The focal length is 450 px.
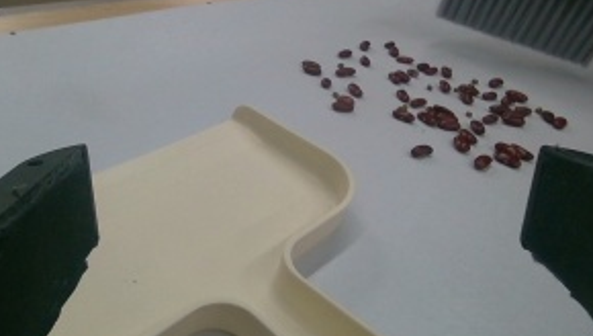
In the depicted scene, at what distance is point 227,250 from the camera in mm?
190

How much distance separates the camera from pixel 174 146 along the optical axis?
243 mm

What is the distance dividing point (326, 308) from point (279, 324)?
0.02 metres

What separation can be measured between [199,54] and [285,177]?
0.17m

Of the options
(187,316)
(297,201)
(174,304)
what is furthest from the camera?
(297,201)

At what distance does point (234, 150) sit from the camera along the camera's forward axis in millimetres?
251

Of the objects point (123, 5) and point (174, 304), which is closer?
point (174, 304)

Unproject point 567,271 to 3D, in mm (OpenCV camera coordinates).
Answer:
(50, 19, 87)

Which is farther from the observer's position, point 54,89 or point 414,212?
point 54,89

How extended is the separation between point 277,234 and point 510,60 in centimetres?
35.6

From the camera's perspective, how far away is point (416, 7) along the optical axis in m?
0.57

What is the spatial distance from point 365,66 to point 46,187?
0.34 meters

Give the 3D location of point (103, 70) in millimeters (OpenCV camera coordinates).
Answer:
(-140, -70, 308)

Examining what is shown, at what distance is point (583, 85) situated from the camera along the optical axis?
42.0cm

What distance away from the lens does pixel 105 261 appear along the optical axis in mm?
175

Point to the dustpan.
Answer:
[217, 236]

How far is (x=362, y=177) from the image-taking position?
9.94 inches

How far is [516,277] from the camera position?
20.8 cm
